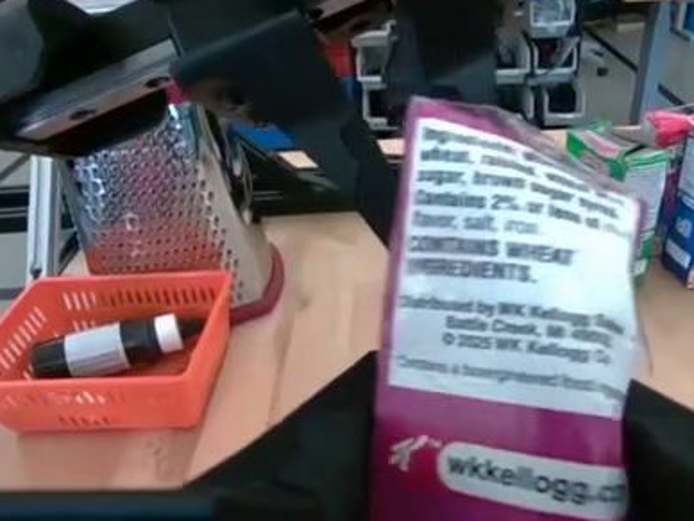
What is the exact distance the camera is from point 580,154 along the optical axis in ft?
1.408

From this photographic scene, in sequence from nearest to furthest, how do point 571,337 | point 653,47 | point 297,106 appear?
1. point 571,337
2. point 297,106
3. point 653,47

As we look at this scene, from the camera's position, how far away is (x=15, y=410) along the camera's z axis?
15.10 inches

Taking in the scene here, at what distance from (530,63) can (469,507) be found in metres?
2.339

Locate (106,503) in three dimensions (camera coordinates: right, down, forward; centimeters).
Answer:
(-1.4, 1.5, 3.6)

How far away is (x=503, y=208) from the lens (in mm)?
79

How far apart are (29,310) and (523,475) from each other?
44.9 centimetres

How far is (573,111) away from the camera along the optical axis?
2257mm

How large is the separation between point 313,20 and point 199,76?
36 millimetres

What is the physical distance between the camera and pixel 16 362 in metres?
0.419

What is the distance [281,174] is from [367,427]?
54.5 cm

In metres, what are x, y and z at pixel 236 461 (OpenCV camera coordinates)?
(-0.012, 0.022, 0.065)

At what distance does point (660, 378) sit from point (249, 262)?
1.044 ft

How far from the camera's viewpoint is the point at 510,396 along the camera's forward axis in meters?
0.071

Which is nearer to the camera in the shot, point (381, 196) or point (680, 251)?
point (381, 196)

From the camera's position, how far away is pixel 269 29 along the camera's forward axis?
0.117 meters

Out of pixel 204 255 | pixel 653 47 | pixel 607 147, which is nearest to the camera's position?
pixel 607 147

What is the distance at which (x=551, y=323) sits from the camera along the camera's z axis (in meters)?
0.072

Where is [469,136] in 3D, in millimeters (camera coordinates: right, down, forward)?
(18, -18, 83)

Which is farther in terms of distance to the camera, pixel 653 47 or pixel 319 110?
pixel 653 47

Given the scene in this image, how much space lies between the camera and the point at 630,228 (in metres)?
0.081

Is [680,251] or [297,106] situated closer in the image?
[297,106]

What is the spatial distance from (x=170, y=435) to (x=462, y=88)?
33.2 cm
